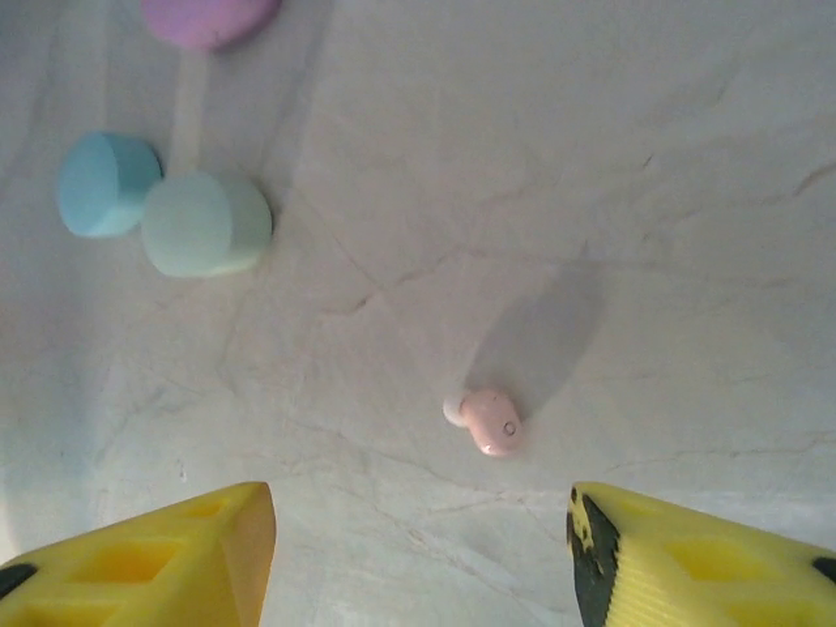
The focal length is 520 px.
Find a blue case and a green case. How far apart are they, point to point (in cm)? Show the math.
Blue case: at (107, 183), depth ≈ 22.7 cm
Green case: at (207, 225), depth ≈ 19.5 cm
Gap in the image plane ≈ 6.3 cm
Depth gap = 22.7 - 19.5 = 3.2 cm
Straight-line distance = √(gap in the image plane² + depth gap²) = √(6.3² + 3.2²) = 7.1 cm
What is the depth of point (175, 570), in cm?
6.2
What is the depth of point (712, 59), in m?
0.126
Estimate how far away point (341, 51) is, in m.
0.182
